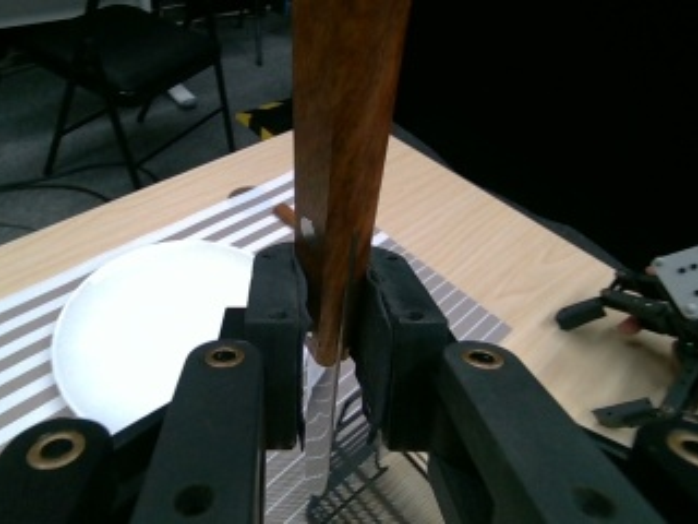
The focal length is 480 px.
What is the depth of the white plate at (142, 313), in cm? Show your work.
Physical span ≈ 18.2 cm
Opposite edges: (73, 407), (204, 241)
Span in the image = √((204 - 73)² + (407 - 241)²) = 211 px
Distance from the camera = focal length · physical span / span in the image = 480 · 18.2 / 211 = 41.4 cm
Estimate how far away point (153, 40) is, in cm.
128.7
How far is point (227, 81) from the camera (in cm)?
203.0
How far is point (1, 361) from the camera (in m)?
0.37
